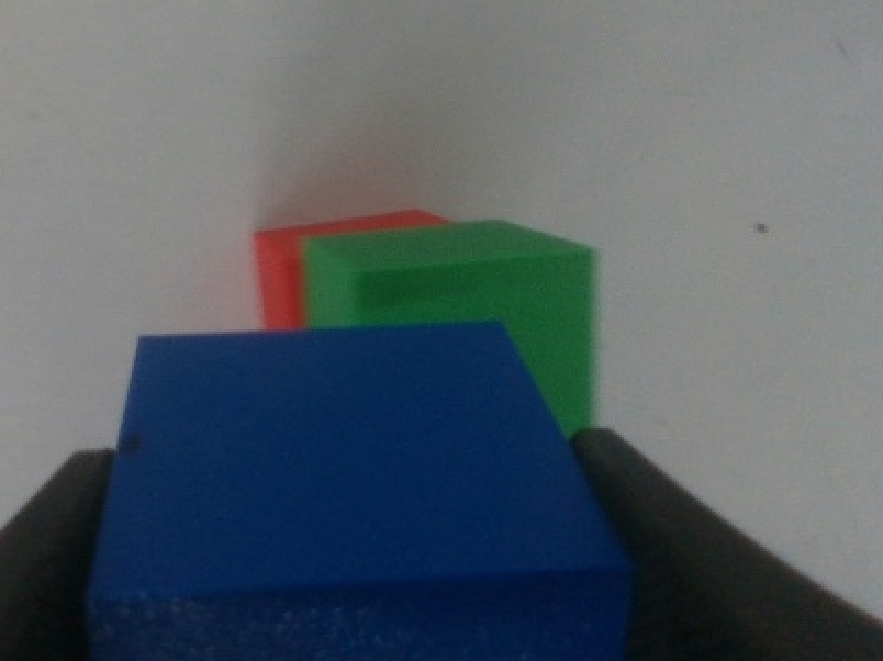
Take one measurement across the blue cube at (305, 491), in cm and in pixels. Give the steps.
Physical size: about 5.1 cm
Endpoints: (108, 491), (589, 491)
Apparent size = 589 - 108 = 481 px
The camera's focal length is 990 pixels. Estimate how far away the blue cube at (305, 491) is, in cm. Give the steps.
Distance from the camera = focal length * physical size / apparent size = 990 * 5.1 / 481 = 10.5 cm
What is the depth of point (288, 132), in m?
0.27
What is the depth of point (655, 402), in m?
0.31
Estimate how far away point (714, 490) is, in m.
0.32
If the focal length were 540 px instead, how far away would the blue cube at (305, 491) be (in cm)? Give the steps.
Distance from the camera = focal length * physical size / apparent size = 540 * 5.1 / 481 = 5.7 cm
